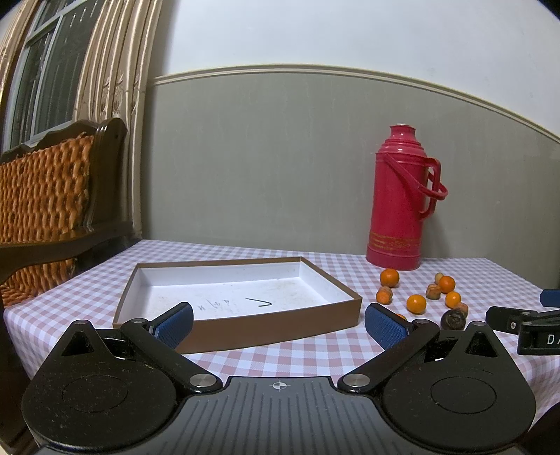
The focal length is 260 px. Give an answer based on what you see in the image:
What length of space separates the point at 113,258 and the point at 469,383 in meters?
0.701

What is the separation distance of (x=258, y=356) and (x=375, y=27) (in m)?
0.969

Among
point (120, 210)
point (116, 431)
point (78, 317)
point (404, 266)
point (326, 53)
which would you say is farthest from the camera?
point (120, 210)

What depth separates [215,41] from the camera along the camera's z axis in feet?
2.202

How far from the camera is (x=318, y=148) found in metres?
0.708

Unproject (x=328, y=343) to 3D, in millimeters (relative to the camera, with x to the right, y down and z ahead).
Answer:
(61, 132, 315)

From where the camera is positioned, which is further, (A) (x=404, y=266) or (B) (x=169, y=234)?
(B) (x=169, y=234)

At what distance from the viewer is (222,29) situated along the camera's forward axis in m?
0.660

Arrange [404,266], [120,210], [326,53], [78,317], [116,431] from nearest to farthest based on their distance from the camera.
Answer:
[116,431] < [78,317] < [404,266] < [326,53] < [120,210]

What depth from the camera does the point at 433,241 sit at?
0.730 meters

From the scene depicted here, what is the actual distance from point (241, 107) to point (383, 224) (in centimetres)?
51.8

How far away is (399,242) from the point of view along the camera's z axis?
592mm

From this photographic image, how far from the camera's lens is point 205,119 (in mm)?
715

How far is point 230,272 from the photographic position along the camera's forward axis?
48.4 centimetres

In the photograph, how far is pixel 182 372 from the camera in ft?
0.207

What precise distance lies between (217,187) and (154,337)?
2.357ft

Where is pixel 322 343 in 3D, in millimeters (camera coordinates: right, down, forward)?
(54, 131, 315)

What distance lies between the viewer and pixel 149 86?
0.699 metres

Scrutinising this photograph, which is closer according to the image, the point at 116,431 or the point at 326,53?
the point at 116,431

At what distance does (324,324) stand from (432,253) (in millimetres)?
592

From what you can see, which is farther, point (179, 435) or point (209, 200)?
point (209, 200)

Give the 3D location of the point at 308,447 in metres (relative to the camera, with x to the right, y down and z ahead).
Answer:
(0.005, 0.040, 0.039)

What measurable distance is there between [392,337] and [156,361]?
95 millimetres
